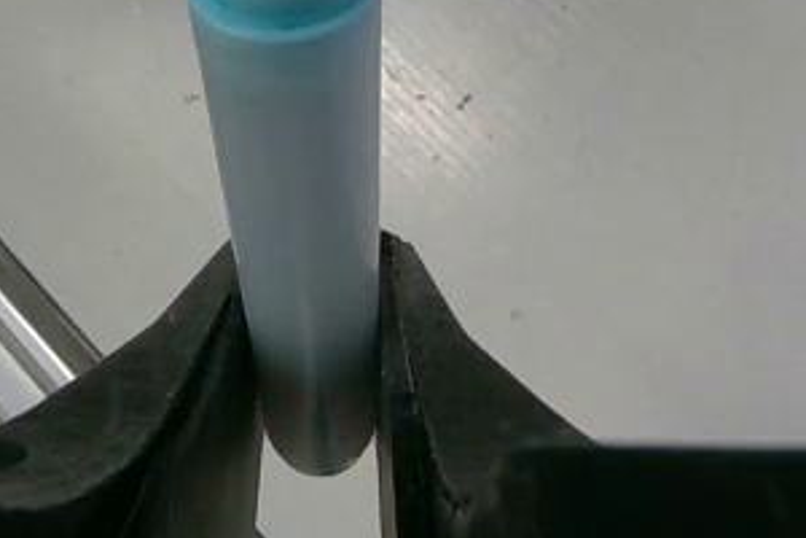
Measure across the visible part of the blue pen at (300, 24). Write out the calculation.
Physical size ≈ 1.5 cm
Edges: (194, 24), (380, 24)
Apparent size = 380 − 194 = 186 px
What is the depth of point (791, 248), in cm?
32.5
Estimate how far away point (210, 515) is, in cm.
8.8
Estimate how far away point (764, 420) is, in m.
0.33
